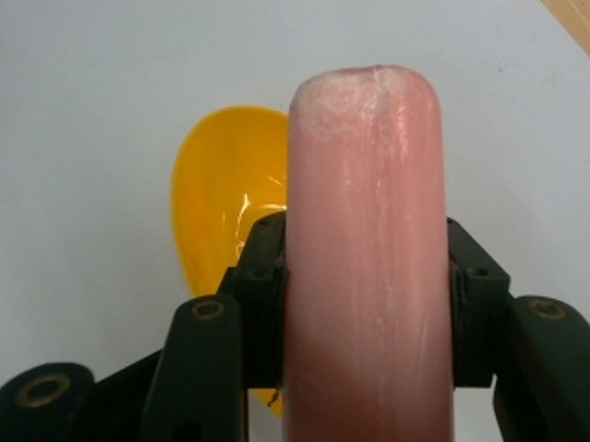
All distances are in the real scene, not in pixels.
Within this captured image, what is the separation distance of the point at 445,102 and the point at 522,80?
0.050 meters

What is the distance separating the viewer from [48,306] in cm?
18.8

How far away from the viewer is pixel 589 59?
0.225m

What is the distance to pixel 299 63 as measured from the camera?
0.226m

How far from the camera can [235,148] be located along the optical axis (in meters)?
0.157

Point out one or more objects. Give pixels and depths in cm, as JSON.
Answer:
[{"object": "sausage", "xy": [365, 249], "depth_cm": 7.2}, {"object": "yellow bowl", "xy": [225, 205], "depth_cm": 16.1}]

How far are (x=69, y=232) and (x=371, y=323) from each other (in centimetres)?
17.8

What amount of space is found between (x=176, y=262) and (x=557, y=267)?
0.186m

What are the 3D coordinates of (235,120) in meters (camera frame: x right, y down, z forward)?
(-0.023, -0.038, 0.154)

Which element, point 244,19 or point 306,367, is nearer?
point 306,367

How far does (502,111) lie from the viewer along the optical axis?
0.709ft

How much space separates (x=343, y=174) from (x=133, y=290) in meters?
0.149

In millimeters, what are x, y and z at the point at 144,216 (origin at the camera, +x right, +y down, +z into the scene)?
(-73, -2, 200)

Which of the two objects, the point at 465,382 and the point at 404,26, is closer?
the point at 465,382

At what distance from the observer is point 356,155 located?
0.073 meters

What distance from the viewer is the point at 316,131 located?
0.249 feet

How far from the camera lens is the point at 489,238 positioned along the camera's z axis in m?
0.195

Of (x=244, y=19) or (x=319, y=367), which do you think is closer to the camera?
(x=319, y=367)
